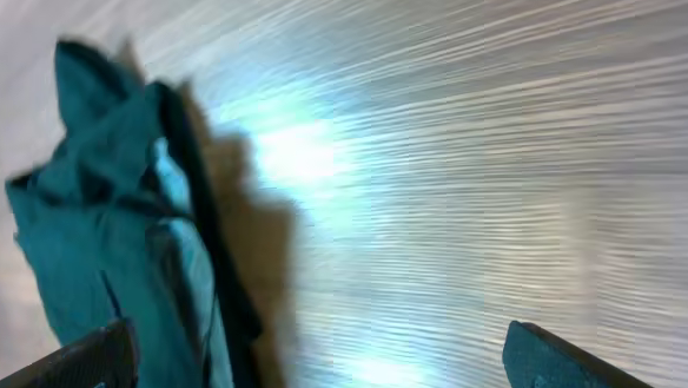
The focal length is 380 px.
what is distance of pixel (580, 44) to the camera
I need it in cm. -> Pixel (580, 44) sits about 14.4 cm away.
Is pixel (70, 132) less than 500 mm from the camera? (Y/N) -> Y
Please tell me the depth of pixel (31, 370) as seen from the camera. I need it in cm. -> Depth: 6.3 cm.
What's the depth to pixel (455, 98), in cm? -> Estimated at 17.1 cm.
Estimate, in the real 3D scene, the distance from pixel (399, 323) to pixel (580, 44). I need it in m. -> About 0.148 m.
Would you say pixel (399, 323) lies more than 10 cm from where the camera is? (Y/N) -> Y
